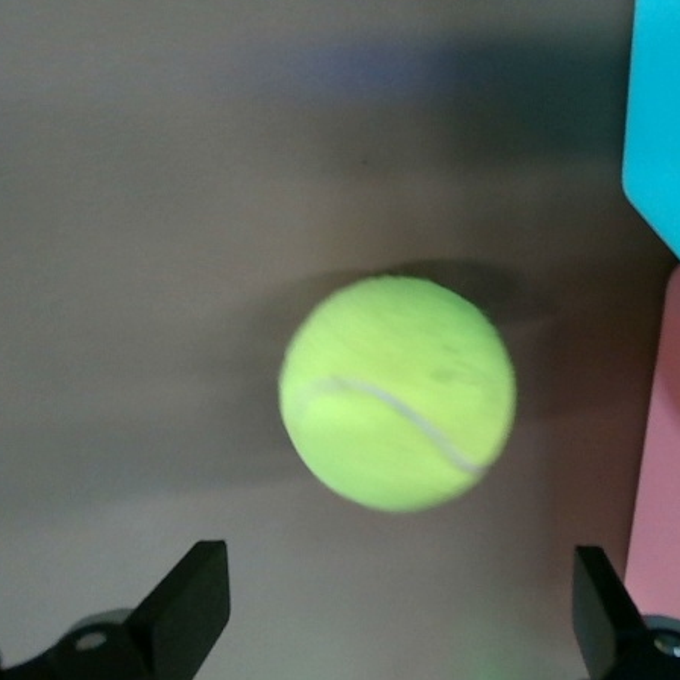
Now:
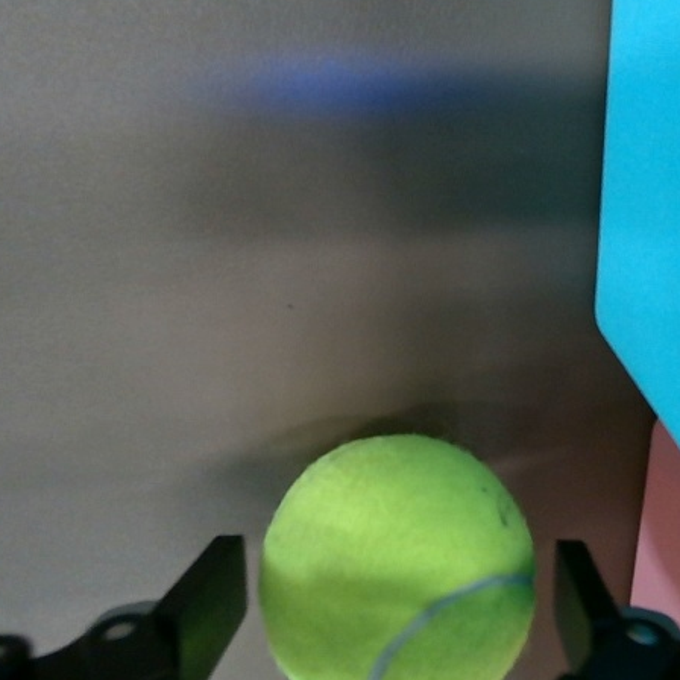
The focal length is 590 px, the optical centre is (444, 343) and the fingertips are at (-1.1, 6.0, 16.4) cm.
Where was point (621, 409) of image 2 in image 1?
[637, 264]
